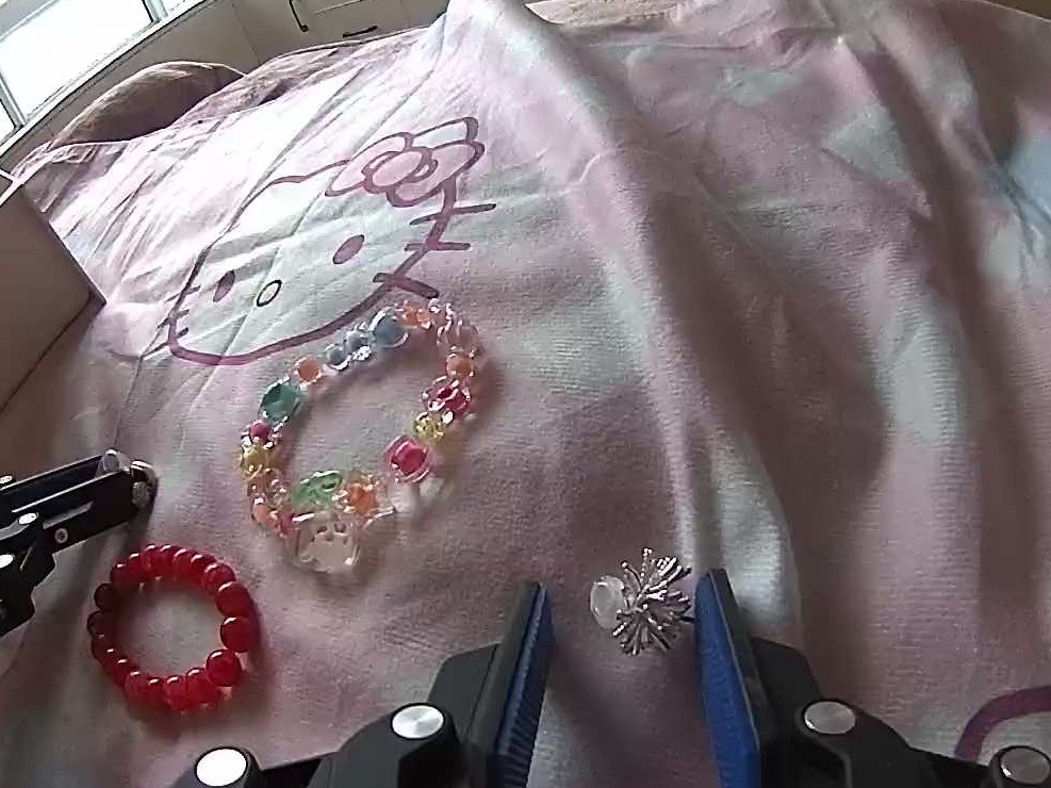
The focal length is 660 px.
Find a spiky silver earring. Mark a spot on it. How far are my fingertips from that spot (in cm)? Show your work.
Where the fingertips would meet: pixel (629, 610), depth ≈ 12.9 cm
Spiky silver earring: pixel (652, 617), depth ≈ 11.7 cm
Ahead = object depth - fingertip depth = 11.7 - 12.9 = -1.2 cm
Right of the fingertips ≈ 0.4 cm
Down from the fingertips ≈ -0.2 cm
Straight-line distance = √(ahead² + right² + down²) = √((-1.2)² + 0.4² + (-0.2)²) = 1.3 cm
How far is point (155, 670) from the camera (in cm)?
14.4
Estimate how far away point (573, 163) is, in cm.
19.6
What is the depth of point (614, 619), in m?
0.119
